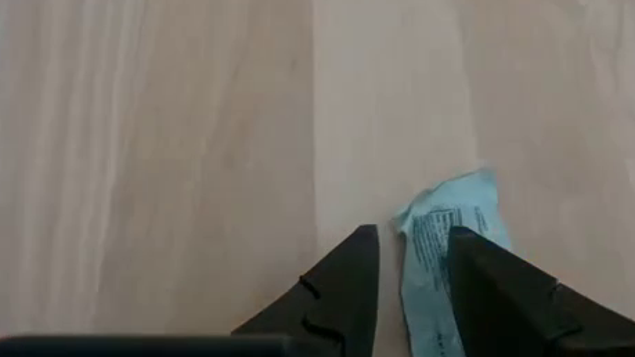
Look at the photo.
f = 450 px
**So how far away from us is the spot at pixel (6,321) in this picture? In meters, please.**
approximately 0.099 m

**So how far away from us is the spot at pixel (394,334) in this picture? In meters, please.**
approximately 0.104 m

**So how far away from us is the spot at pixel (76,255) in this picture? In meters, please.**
approximately 0.104 m

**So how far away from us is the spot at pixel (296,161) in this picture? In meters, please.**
approximately 0.116 m

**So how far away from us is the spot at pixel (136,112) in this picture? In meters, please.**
approximately 0.117 m

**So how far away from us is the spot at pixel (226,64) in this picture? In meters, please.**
approximately 0.124 m

